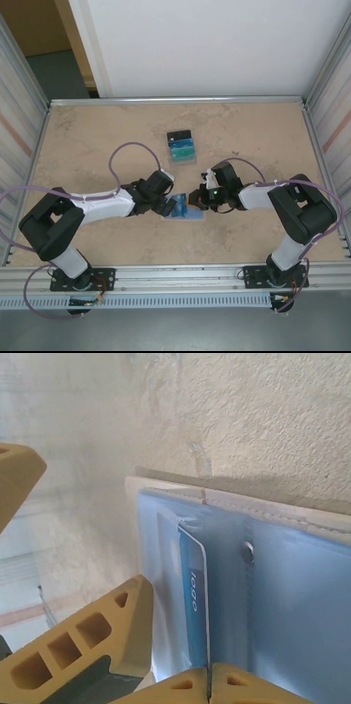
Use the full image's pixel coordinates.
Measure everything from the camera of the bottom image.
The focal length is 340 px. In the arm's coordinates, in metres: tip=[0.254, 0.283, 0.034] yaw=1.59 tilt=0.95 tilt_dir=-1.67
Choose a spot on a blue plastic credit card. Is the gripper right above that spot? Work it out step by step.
Blue plastic credit card: pixel (197, 604)
Spot straight below the gripper: (271, 652)
Error right in the image: about -0.022 m
Error up in the image: about 0.011 m
Image right, in the arm's axes = (cos(yaw), sin(yaw)) = (cos(1.59), sin(1.59)) = (-0.019, 1.000)
Image up, in the arm's axes = (-sin(yaw), cos(yaw)) = (-1.000, -0.019)
Move = error right * image right + error up * image up = -0.022 * (-0.019, 1.000) + 0.011 * (-1.000, -0.019) = (-0.011, -0.022) m
Target = tip + move = (0.254, 0.283) + (-0.011, -0.022) = (0.243, 0.261) m
Length of the move = sqrt((-0.011)^2 + (-0.022)^2) = 0.025 m
Lined up (within 0.02 m)? 0.025 >= 0.02, so no
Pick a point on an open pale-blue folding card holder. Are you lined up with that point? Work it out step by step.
Open pale-blue folding card holder: pixel (350, 613)
Spot straight below the gripper: (271, 652)
Error right in the image: about 0.024 m
Error up in the image: about 0.026 m
Image right, in the arm's axes = (cos(yaw), sin(yaw)) = (cos(1.59), sin(1.59)) = (-0.019, 1.000)
Image up, in the arm's axes = (-sin(yaw), cos(yaw)) = (-1.000, -0.019)
Move = error right * image right + error up * image up = 0.024 * (-0.019, 1.000) + 0.026 * (-1.000, -0.019) = (-0.026, 0.024) m
Target = tip + move = (0.254, 0.283) + (-0.026, 0.024) = (0.228, 0.307) m
Length of the move = sqrt((-0.026)^2 + 0.024^2) = 0.035 m
Lined up (within 0.02 m)? 0.035 >= 0.02, so no
